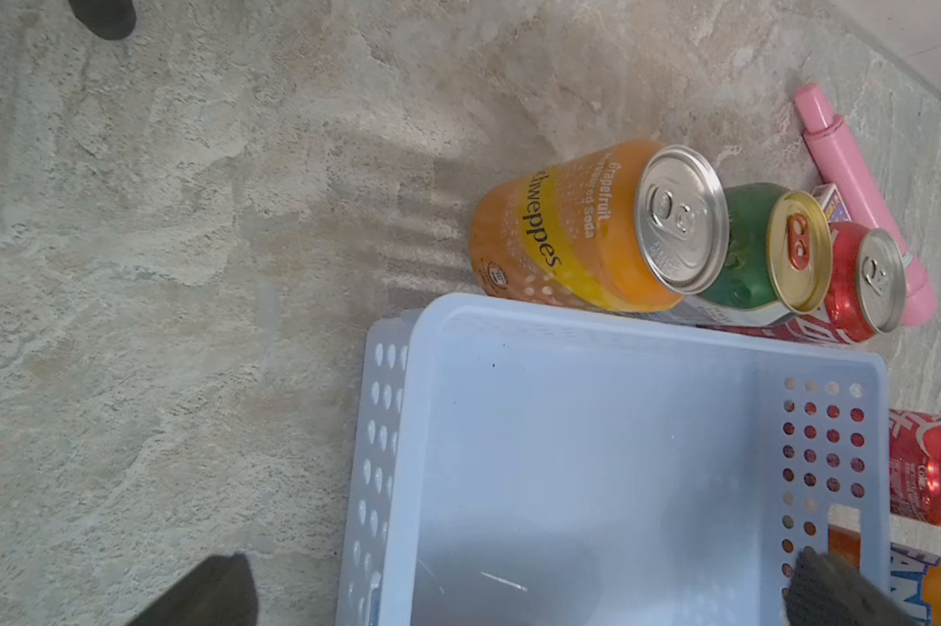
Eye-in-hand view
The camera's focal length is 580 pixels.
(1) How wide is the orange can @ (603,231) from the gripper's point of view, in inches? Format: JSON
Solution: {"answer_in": 2.3}
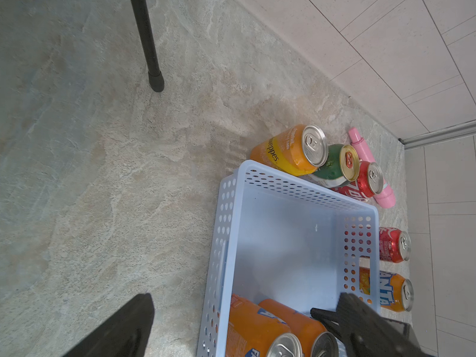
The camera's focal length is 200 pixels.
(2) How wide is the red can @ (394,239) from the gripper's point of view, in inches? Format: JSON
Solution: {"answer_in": 2.5}
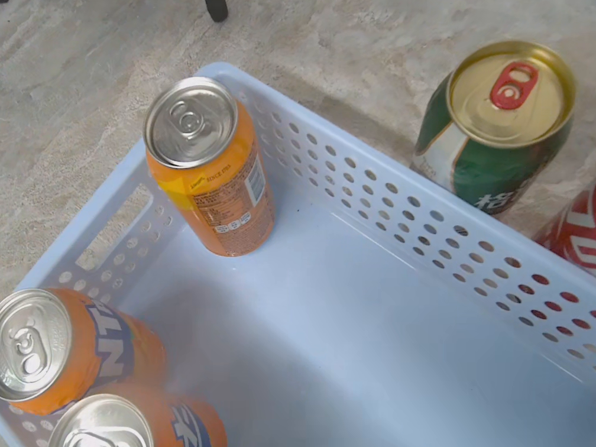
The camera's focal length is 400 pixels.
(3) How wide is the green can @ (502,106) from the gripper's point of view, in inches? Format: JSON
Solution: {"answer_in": 2.4}
